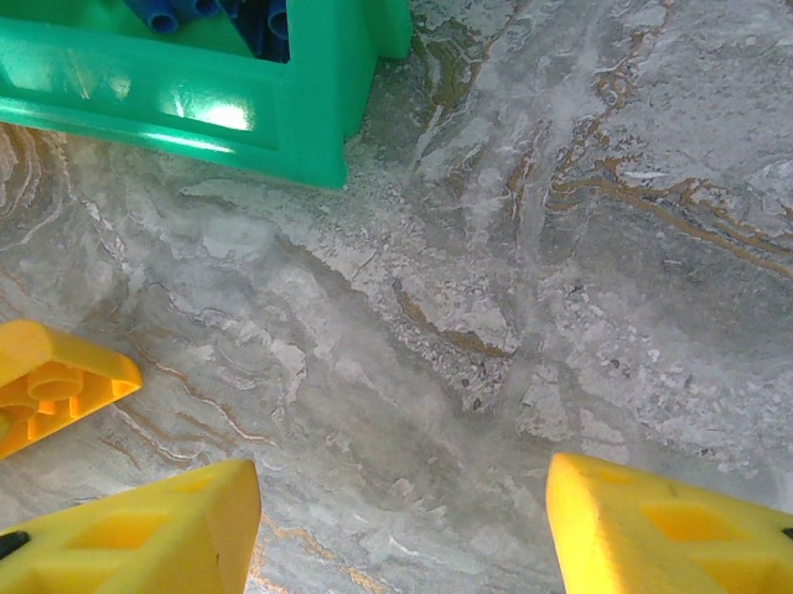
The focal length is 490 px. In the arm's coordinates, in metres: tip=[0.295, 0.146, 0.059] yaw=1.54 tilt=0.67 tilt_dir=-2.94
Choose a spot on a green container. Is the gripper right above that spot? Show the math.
Green container: at (83, 67)
Spot straight below the gripper: (431, 455)
Error right in the image ≈ -0.081 m
Error up in the image ≈ 0.103 m
Image right, in the arm's axes = (cos(yaw), sin(yaw)) = (cos(1.54), sin(1.54)) = (0.031, 1.000)
Image up, in the arm's axes = (-sin(yaw), cos(yaw)) = (-1.000, 0.031)
Move = error right * image right + error up * image up = -0.081 * (0.031, 1.000) + 0.103 * (-1.000, 0.031) = (-0.106, -0.078) m
Goal = tip + move = (0.295, 0.146) + (-0.106, -0.078) = (0.189, 0.068) m
Length of the move = sqrt((-0.106)^2 + (-0.078)^2) = 0.132 m
Lined up (within 0.02 m)? 0.132 >= 0.02, so no
